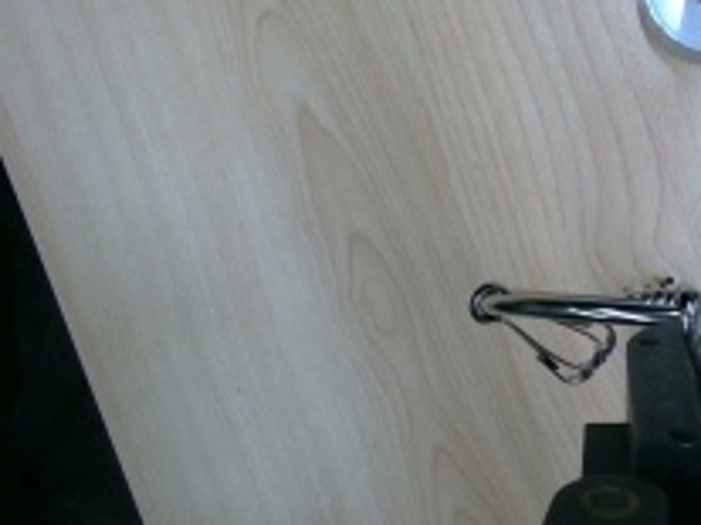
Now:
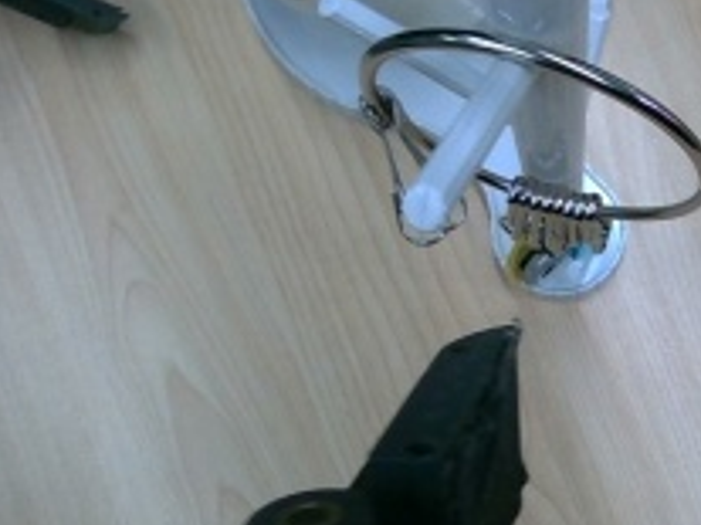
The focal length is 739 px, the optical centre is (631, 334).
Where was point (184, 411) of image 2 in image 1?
[316, 151]
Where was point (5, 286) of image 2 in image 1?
[138, 7]
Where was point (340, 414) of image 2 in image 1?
[470, 167]
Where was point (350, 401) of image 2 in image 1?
[481, 154]
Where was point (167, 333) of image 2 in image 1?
[298, 69]
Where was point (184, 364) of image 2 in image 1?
[315, 102]
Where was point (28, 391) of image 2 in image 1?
[165, 119]
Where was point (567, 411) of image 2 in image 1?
out of view
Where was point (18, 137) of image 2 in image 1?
out of view
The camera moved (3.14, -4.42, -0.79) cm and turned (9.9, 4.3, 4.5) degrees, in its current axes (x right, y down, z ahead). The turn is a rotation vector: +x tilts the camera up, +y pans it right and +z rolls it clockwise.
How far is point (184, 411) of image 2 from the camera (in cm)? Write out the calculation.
In image 1: (316, 151)
Lens distortion: small
Corrected for the turn = (316, 151) rotated by (-9.9, -4.3, -4.5) degrees = (248, 305)
Disparity in y = 305 - 411 = -106 px
Pixels from centre = 305 - 334 = -29 px
Depth = (focal length * move down - pixels from centre * move ahead) / disparity = (739 * (-4.42) - (-29) * (-0.79)) / (-106) = (-3266.38 - 22.91) / (-106) = -3289.29 / (-106) = 31.0 cm
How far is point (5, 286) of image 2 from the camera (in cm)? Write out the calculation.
In image 1: (138, 7)
Lens distortion: too large to triangulate
Estimated depth: about 30.8 cm
